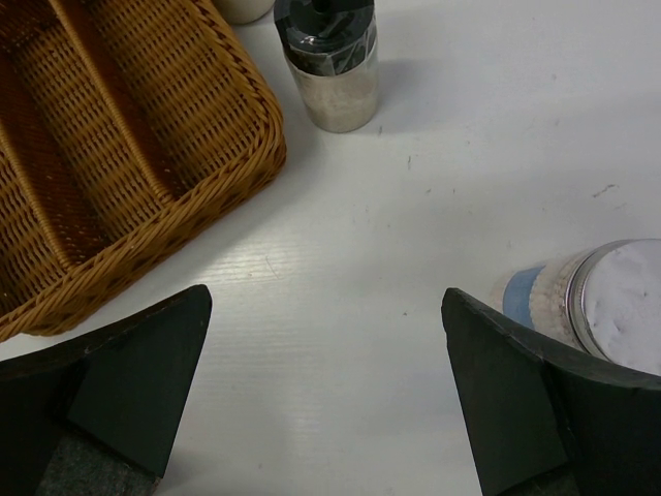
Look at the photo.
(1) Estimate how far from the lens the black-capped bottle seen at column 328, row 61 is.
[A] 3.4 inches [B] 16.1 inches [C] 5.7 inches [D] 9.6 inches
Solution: D
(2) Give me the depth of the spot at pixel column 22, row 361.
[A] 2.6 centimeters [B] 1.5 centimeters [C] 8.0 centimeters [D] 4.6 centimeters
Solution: C
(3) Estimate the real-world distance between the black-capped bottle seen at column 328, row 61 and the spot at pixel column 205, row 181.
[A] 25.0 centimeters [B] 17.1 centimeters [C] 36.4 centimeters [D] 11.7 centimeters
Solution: D
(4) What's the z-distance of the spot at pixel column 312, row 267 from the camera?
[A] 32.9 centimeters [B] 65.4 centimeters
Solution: A
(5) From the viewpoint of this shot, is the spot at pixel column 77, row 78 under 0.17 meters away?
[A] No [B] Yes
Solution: A
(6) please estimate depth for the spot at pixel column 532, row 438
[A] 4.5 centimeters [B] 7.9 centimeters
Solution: B
